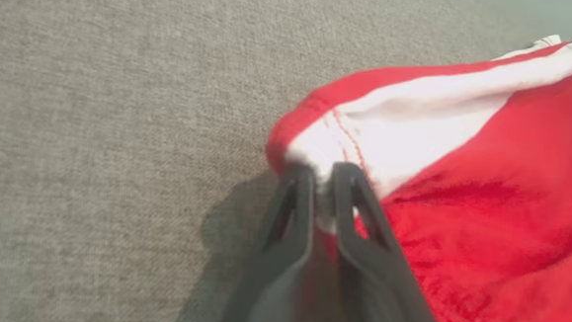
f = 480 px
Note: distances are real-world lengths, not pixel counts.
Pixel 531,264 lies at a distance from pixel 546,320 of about 2.2 cm.
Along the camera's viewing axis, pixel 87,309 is 10.4 cm out.
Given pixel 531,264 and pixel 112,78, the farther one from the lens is pixel 531,264.
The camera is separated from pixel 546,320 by 15.0 cm.
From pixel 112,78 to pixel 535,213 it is 15.3 cm.
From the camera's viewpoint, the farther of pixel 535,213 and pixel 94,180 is pixel 535,213.
